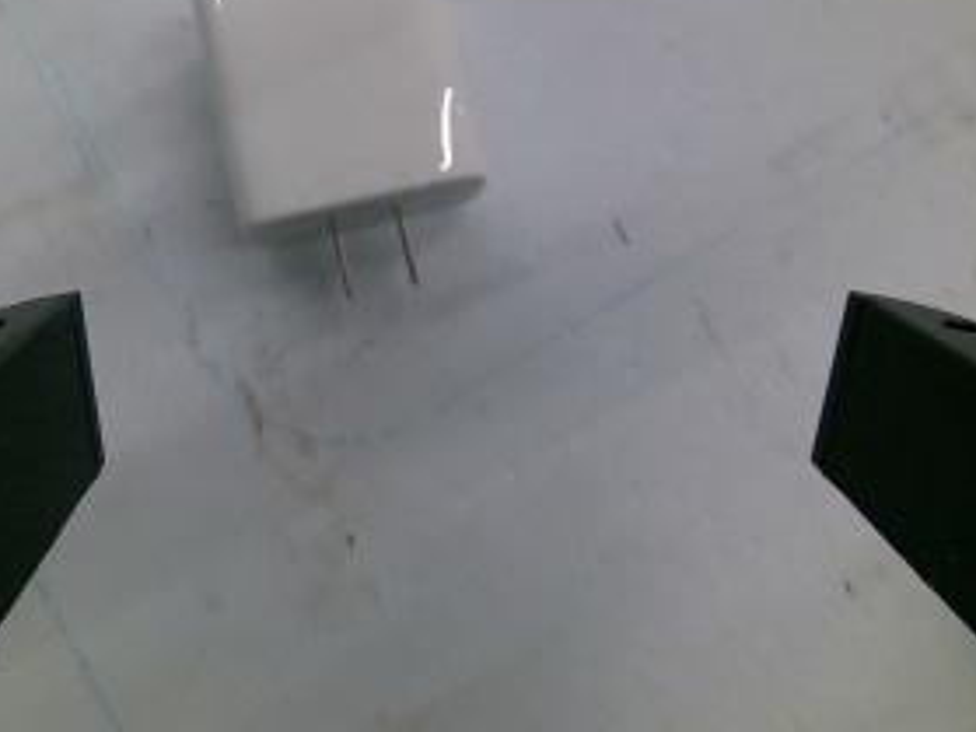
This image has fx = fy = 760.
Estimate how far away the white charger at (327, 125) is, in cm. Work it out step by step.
Actual size: about 4.3 cm
Edges: (230, 146), (466, 97)
Apparent size = sqrt((466 - 230)^2 + (146 - 97)^2) = 241 px
Distance = focal length * actual size / apparent size = 760 * 4.3 / 241 = 13.6 cm
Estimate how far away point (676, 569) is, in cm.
15.5
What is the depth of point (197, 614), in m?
0.151
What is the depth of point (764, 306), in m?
0.161
